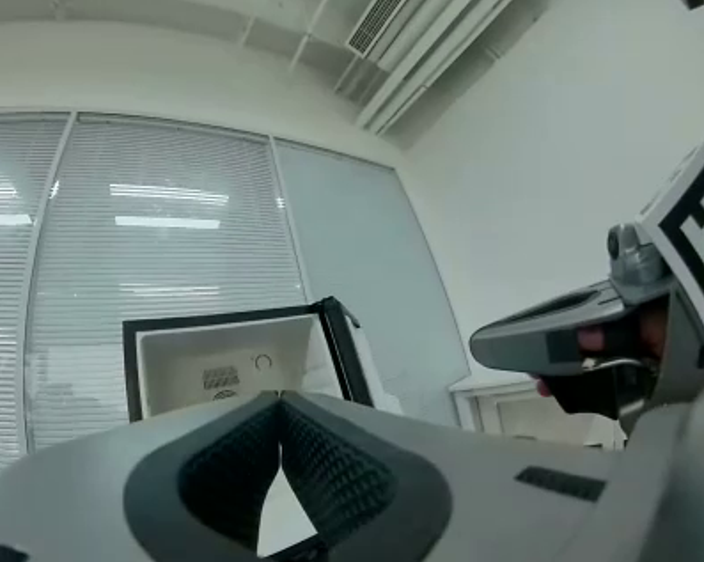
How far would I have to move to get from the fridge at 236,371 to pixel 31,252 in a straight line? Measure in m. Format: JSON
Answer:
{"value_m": 0.90}
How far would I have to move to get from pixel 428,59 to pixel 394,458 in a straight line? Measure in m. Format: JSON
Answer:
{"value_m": 2.24}
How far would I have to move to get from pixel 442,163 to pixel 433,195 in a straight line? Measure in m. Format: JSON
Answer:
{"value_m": 0.26}
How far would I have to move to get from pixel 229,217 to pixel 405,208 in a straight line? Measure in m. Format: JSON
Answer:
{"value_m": 1.31}
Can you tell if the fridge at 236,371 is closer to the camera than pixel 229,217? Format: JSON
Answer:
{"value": true}
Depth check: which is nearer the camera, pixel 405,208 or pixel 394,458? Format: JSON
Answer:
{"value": "pixel 394,458"}
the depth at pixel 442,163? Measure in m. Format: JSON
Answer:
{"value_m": 2.03}
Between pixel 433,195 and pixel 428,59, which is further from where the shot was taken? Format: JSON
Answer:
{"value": "pixel 433,195"}
